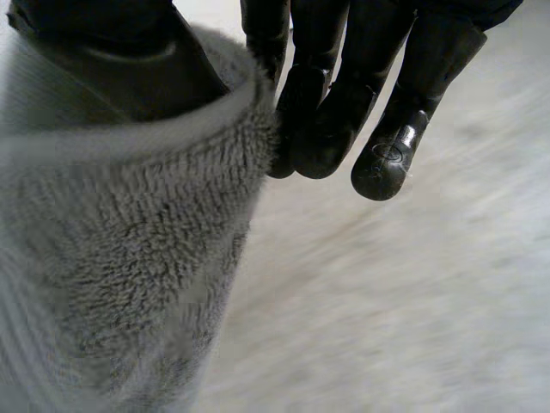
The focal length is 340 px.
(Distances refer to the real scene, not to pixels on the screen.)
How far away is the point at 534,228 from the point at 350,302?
352 mm

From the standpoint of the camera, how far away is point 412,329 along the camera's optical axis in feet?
1.722

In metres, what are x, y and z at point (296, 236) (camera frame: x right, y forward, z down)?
(0.046, 0.622, 0.059)

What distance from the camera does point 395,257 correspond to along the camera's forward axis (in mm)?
585

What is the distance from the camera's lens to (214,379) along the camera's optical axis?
0.513m

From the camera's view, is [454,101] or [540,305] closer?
[540,305]

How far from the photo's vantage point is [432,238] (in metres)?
0.594

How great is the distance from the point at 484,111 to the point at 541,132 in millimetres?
112

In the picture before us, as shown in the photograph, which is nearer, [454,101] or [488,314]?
[488,314]

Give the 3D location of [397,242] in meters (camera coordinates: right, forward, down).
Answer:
(0.222, 0.598, 0.068)

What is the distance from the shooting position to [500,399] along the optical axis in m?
0.468

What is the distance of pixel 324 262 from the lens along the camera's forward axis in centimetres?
59.2

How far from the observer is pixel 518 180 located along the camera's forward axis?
63.1 centimetres

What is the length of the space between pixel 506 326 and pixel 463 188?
25.0 centimetres

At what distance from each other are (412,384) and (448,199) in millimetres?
330

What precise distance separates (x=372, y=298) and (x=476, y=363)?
6.64 inches

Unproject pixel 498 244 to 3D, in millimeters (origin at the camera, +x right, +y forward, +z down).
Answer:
(390, 577, 71)

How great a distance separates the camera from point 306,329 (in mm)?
539

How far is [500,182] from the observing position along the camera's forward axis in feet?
2.077

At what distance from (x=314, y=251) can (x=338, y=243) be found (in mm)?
46
